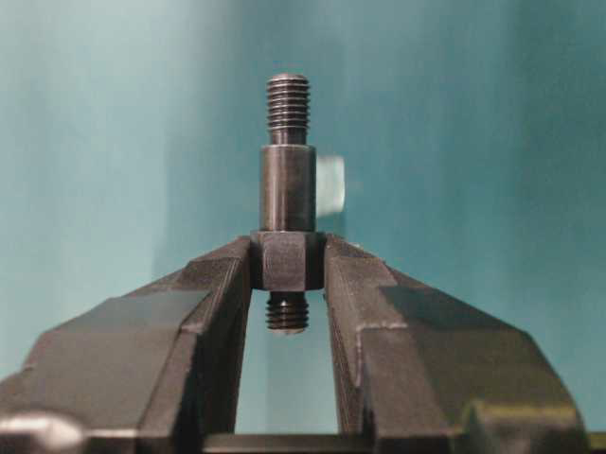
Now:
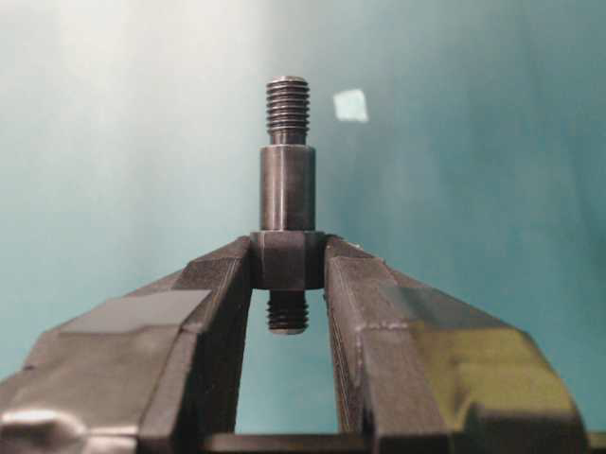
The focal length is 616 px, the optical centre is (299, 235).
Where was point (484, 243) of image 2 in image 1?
[449, 103]
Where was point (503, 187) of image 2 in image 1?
[482, 33]
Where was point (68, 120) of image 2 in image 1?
out of view
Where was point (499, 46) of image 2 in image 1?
out of view
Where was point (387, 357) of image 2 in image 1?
on the gripper
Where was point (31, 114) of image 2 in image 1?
out of view
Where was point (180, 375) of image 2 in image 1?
on the gripper
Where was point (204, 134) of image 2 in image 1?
out of view
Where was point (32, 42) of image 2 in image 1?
out of view
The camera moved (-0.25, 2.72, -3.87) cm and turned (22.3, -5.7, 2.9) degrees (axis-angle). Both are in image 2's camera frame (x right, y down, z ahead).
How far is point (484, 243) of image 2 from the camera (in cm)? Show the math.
In image 1: (449, 103)
Lens distortion: small
Corrected for the turn = (449, 103) rotated by (-22.3, 5.7, -2.9) degrees = (514, 336)
Parallax in y = 336 − 243 = 93 px
Pixels from centre = 336 − 235 = 101 px
Depth = (focal length × move down − pixels from centre × move ahead) / parallax = (616 × 2.72 − 101 × (-3.87)) / 93 = (1675.52 − (-390.87)) / 93 = 2066.39 / 93 = 22.2 cm
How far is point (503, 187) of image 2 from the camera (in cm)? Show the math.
In image 1: (482, 33)
Lens distortion: small
Corrected for the turn = (482, 33) rotated by (-22.3, 5.7, -2.9) degrees = (536, 267)
Parallax in y = 267 − 187 = 80 px
Pixels from centre = 267 − 235 = 32 px
Depth = (focal length × move down − pixels from centre × move ahead) / parallax = (616 × 2.72 − 32 × (-3.87)) / 80 = (1675.52 − (-123.84)) / 80 = 1799.36 / 80 = 22.5 cm
